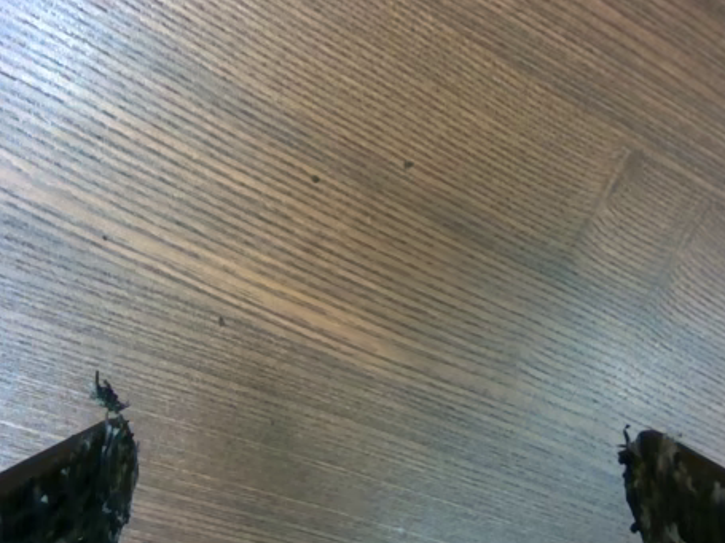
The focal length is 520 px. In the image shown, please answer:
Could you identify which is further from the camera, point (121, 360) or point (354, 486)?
point (354, 486)

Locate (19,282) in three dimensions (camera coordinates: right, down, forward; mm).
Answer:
(-91, 3, 143)

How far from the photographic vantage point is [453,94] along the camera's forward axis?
0.490 feet

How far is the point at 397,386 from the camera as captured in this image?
0.544ft

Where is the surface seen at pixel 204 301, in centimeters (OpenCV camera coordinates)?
(-4.5, 0.9, 15.1)

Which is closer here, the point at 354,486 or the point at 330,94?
the point at 330,94

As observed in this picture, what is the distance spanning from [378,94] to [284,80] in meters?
0.026

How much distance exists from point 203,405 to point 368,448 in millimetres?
54

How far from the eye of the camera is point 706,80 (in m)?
0.161

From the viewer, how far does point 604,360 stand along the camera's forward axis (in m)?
0.176

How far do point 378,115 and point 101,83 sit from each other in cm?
7.3

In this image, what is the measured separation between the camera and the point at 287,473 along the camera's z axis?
0.166m

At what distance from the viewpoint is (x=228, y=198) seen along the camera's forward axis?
146 millimetres

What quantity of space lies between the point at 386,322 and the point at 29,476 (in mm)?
104

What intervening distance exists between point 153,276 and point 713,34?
0.188m

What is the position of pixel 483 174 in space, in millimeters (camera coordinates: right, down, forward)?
(37, -30, 156)

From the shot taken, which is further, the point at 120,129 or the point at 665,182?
the point at 665,182

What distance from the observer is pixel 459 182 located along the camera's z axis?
15.5 centimetres

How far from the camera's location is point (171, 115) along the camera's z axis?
0.458 ft

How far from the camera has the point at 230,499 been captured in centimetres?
16.5

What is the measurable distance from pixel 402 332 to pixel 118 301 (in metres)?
0.082
